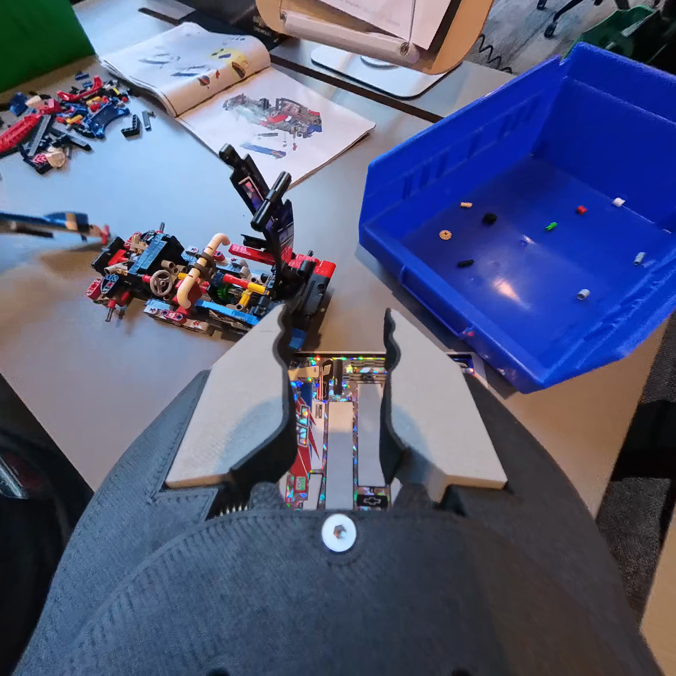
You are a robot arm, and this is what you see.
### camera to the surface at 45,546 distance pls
About 29.5 cm from the camera.

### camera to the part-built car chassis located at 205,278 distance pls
About 24.8 cm from the camera.

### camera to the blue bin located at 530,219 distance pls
About 32.4 cm from the camera.

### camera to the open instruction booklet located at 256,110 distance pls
About 43.1 cm from the camera.

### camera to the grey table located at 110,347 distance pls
About 28.5 cm from the camera.

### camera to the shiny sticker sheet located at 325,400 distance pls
About 25.3 cm from the camera.

